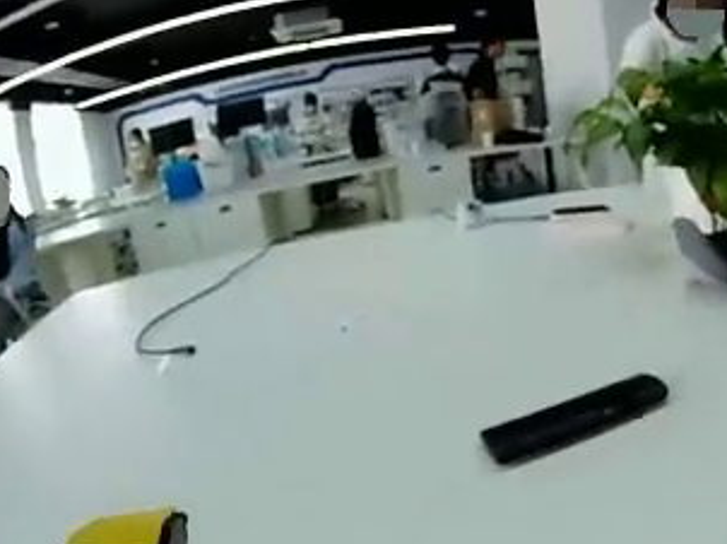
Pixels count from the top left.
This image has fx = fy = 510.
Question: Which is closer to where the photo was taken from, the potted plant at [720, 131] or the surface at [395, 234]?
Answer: The potted plant at [720, 131]

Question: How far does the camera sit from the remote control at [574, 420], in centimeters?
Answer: Approximately 33.8 centimeters

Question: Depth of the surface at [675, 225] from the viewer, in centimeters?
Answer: Approximately 51.8 centimeters

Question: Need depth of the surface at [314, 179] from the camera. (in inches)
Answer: Approximately 106.1 inches

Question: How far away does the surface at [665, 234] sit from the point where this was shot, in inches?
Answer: Approximately 28.4 inches

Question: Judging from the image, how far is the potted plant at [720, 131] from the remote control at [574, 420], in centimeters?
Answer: Approximately 41.9 centimeters

